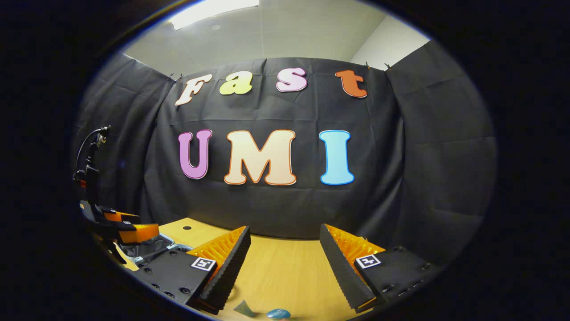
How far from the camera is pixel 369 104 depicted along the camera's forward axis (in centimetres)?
65.7

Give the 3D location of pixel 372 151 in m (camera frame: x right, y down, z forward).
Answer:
(0.445, -0.075, 0.631)

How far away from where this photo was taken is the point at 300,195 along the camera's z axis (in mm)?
667

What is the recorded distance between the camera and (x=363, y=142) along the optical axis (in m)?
0.65

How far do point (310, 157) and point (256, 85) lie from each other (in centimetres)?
60.1

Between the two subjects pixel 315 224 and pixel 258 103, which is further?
pixel 258 103

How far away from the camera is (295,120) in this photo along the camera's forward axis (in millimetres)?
710

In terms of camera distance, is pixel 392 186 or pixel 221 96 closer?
pixel 392 186

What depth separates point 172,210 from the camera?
2.346 ft

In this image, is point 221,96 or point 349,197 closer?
point 349,197

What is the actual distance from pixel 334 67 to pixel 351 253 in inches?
42.45

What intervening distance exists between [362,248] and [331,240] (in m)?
0.04

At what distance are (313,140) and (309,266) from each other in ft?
2.16

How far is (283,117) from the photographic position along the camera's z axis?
71.5 centimetres

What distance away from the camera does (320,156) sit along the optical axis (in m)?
0.68

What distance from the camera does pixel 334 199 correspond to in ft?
2.12

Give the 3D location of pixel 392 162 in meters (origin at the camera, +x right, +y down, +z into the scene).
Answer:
(0.581, -0.011, 0.612)

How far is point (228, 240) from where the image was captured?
10.9cm

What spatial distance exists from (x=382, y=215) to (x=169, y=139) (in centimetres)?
143.8

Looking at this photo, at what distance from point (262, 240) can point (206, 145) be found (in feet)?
2.13

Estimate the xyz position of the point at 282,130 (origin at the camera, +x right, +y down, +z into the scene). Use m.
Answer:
(-0.014, -0.195, 0.704)
